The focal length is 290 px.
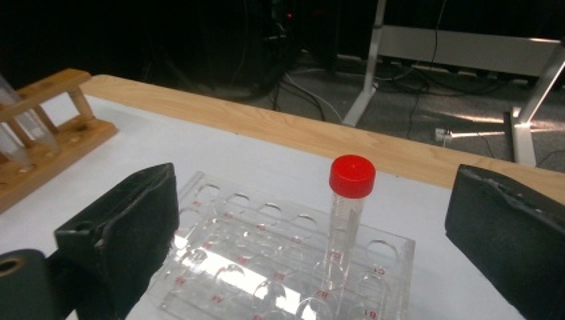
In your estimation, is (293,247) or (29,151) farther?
(29,151)

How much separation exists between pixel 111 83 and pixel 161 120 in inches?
9.23

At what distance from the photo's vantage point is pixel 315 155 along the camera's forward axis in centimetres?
34.0

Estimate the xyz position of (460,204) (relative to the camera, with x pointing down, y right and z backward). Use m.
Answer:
(0.013, 0.051, -0.083)

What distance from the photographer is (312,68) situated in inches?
78.20

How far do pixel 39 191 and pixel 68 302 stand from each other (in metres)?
0.338

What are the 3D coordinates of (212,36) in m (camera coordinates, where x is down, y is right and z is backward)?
(-0.616, -0.348, -1.450)

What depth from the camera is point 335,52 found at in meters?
1.527

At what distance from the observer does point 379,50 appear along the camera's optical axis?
1512 millimetres

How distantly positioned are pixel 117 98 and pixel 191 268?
0.451 m

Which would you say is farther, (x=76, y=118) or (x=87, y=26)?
(x=87, y=26)

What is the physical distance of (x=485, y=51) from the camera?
1.289m

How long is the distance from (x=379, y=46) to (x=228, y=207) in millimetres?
1536

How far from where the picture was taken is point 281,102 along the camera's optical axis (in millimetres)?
1670

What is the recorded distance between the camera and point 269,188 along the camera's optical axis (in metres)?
0.302

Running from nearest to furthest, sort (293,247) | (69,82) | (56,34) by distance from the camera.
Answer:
(293,247) < (69,82) < (56,34)

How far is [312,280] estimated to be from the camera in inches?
6.11
